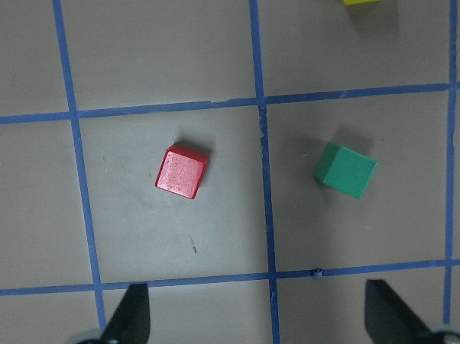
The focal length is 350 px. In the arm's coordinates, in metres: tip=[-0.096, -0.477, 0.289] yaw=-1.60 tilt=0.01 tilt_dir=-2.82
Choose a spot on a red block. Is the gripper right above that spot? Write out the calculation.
Red block: pixel (183, 168)
Spot straight below the gripper: (236, 177)
Offset right in the image ≈ -0.063 m
Offset up in the image ≈ 0.020 m
Image right, in the arm's axes = (cos(yaw), sin(yaw)) = (cos(-1.60), sin(-1.60)) = (-0.029, -1.000)
Image up, in the arm's axes = (-sin(yaw), cos(yaw)) = (1.000, -0.029)
Move = offset right × image right + offset up × image up = -0.063 × (-0.029, -1.000) + 0.020 × (1.000, -0.029) = (0.022, 0.062) m
Goal = tip + move = (-0.096, -0.477) + (0.022, 0.062) = (-0.074, -0.415) m
Length of the move = √(0.022² + 0.062²) = 0.066 m
Lined up (within 0.02 m)? 0.066 ≥ 0.02, so no
